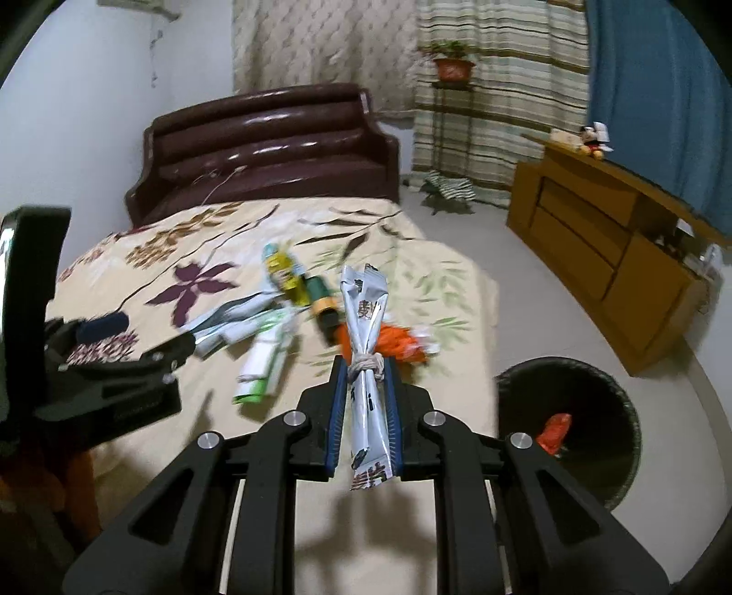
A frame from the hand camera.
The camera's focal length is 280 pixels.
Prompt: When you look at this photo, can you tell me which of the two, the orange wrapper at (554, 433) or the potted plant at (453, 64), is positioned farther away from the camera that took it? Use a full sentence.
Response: Of the orange wrapper at (554, 433) and the potted plant at (453, 64), the more distant from the viewpoint is the potted plant.

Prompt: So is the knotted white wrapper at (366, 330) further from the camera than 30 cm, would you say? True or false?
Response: false

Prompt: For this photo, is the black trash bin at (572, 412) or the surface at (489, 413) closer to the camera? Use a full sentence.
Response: Comparing how far the black trash bin at (572, 412) and the surface at (489, 413) are from the camera, the nearer is the surface at (489, 413).

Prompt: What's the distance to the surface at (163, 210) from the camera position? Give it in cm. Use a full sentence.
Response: The surface at (163, 210) is at a depth of 135.6 cm.

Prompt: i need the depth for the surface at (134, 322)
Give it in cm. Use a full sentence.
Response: Looking through the camera, the surface at (134, 322) is about 24.7 cm away.

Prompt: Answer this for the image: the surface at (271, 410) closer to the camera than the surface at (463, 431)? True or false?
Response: false

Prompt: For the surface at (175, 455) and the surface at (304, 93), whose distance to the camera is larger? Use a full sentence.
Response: Checking the surface at (175, 455) against the surface at (304, 93), the farther from the camera turns out to be the surface at (304, 93).

